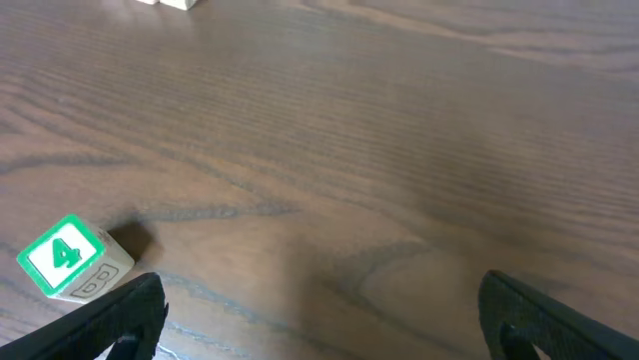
the block at pixel column 74, row 261 camera range (inches): 5.8
the block at pixel column 74, row 261 left-right relation to gripper: left
